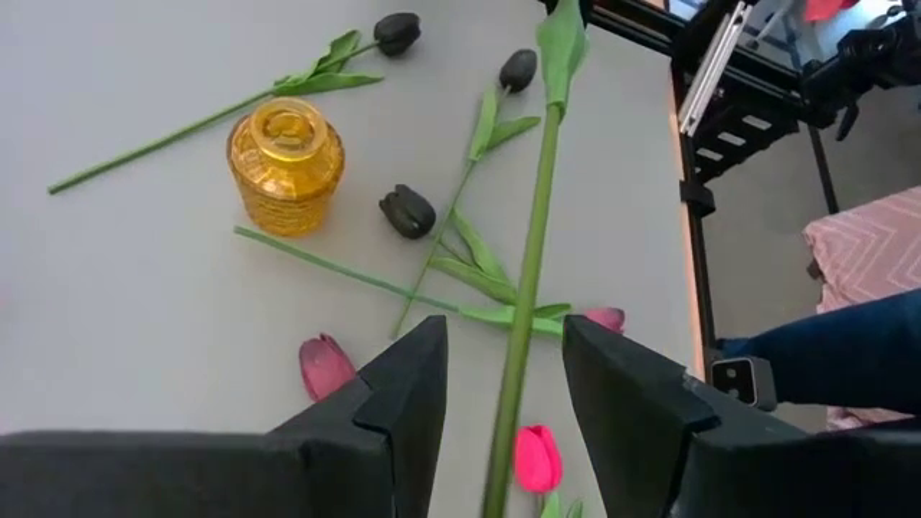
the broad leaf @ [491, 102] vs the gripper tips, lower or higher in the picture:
higher
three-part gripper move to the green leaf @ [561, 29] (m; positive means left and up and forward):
(-0.025, +0.078, +0.088)
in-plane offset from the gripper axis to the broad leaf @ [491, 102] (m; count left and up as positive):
(-0.015, +0.048)
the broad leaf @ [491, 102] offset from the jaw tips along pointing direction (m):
0.387
